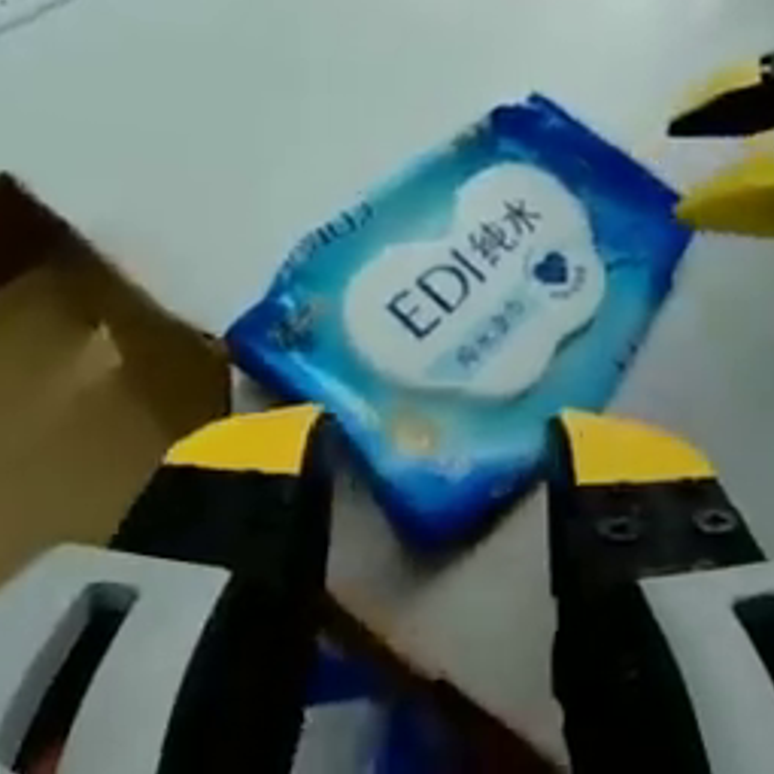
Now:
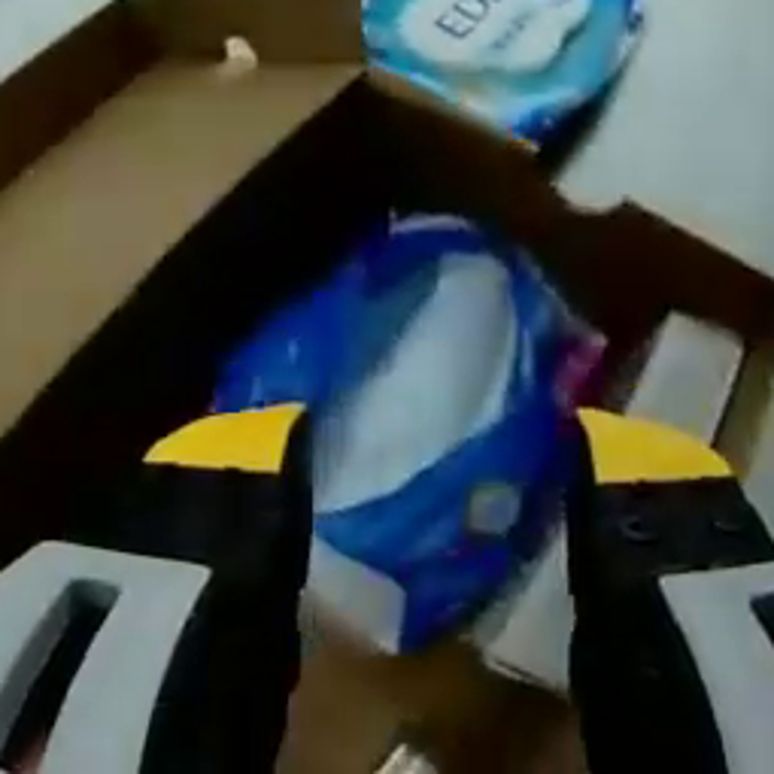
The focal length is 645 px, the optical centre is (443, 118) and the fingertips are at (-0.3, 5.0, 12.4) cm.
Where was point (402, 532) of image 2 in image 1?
out of view
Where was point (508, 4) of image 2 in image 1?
[496, 286]
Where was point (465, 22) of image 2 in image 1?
[431, 311]
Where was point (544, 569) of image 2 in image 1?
out of view
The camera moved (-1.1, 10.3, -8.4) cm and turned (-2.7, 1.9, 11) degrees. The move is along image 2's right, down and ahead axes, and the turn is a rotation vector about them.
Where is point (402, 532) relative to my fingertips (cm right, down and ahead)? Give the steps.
In image 1: out of view, so can't triangulate
Estimated depth ≈ 14.8 cm
Right of the camera ≈ -1.1 cm
Down from the camera ≈ 11.2 cm
Offset = (right, down, depth) - fingertips = (-1.1, 11.2, 14.8) - (-0.3, 5.0, 12.4) = (-0.8, 6.2, 2.4) cm
Between the fingers? no
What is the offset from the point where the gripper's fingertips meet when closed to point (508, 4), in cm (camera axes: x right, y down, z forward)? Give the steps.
In image 1: (496, 286)
Lens distortion: small
Without the rotation = (496, 286) rotated by (2.7, -1.9, -11) degrees = (502, 243)
Disparity in y = 243 - 4 = 239 px
Pixels from centre = 243 - 118 = 125 px
Depth = (focal length · move down - pixels from centre · move ahead) / disparity = (645 · 10.3 - 125 · (-8.4)) / 239 = (6643.5 - (-1050)) / 239 = 7693.5 / 239 = 32.2 cm
Right of the camera = (x - centre x) · depth / focal length = (508 - 443) · 32.2 / 645 = 3.2 cm
Down from the camera = (y - centre y) · depth / focal length = (4 - 118) · 32.2 / 645 = -5.7 cm
Offset = (right, down, depth) - fingertips = (3.2, -5.7, 32.2) - (-0.3, 5.0, 12.4) = (3.5, -10.7, 19.8) cm
Between the fingers? no
